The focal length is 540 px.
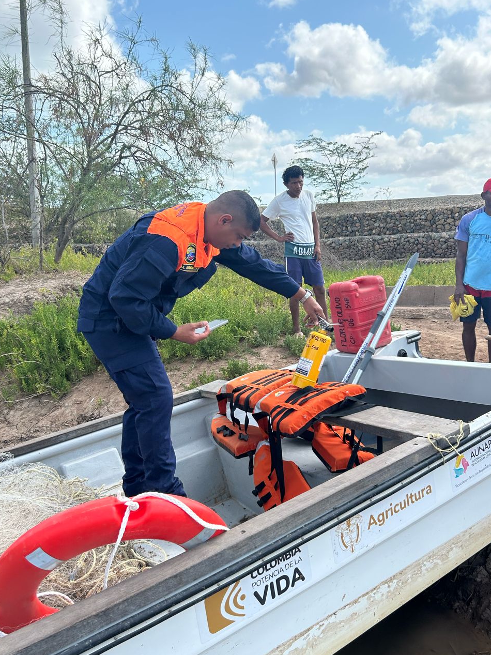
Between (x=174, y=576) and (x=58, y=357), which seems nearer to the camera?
(x=174, y=576)

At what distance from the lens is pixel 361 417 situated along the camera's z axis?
8.20 ft

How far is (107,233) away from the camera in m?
11.7

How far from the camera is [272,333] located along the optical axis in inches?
247

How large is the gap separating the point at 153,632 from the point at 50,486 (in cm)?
131

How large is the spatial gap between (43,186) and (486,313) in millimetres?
8500

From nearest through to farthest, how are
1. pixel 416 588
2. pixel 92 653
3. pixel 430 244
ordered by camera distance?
1. pixel 92 653
2. pixel 416 588
3. pixel 430 244

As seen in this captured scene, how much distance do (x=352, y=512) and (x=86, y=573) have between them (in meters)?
1.02

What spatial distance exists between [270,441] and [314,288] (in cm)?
390

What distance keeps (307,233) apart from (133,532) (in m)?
4.98

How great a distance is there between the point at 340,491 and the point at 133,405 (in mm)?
1122

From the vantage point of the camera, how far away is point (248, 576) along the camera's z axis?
1674 mm

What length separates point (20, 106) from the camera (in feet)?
32.1

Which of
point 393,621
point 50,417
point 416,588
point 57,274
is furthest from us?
point 57,274

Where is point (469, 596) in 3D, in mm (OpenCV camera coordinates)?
(1202, 1444, 2854)

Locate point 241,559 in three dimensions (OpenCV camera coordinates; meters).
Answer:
(-0.01, 0.72, 1.65)

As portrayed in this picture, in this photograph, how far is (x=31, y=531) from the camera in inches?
58.6

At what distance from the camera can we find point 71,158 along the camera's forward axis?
996 centimetres

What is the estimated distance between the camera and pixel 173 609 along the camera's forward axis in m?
1.52

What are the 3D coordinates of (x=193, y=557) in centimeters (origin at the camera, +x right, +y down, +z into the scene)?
(-16, 70, 163)

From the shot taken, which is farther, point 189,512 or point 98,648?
point 189,512

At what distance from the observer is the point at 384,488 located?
2.02 meters

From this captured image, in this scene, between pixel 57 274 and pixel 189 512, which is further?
pixel 57 274
